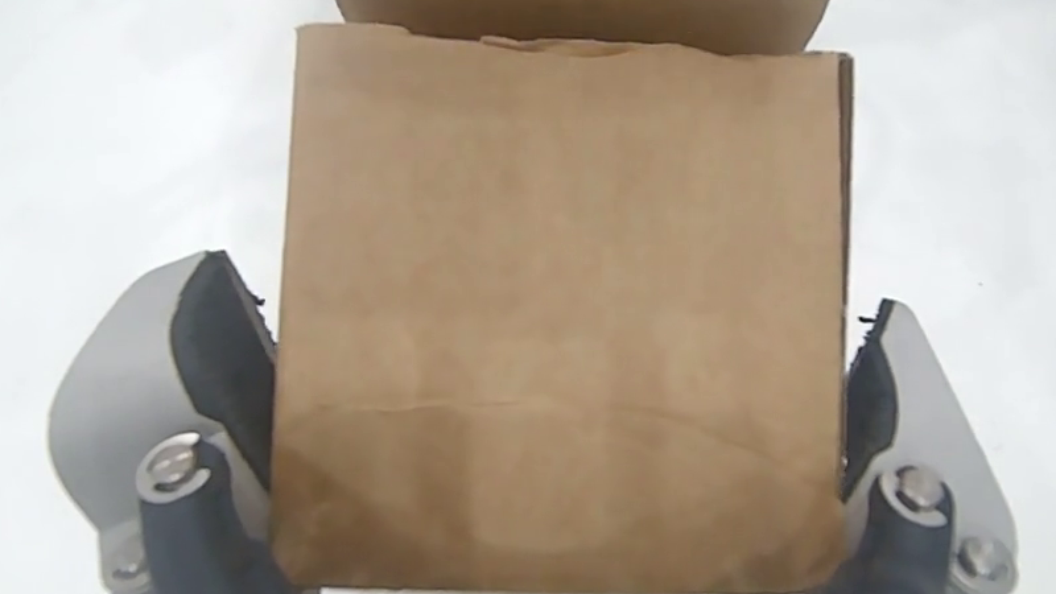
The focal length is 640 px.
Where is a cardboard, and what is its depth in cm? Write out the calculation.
Position in the image: (570, 185)
Edge pixels: (289, 220), (846, 248)
Size in pixels = √((846 - 289)² + (248 - 220)²) = 558 px
Physical size ≈ 8.5 cm
Depth = focal length · physical size / size in pixels = 640 · 8.5 / 558 = 9.7 cm
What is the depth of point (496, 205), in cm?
9.5
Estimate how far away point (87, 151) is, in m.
0.220
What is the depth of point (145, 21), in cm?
24.9
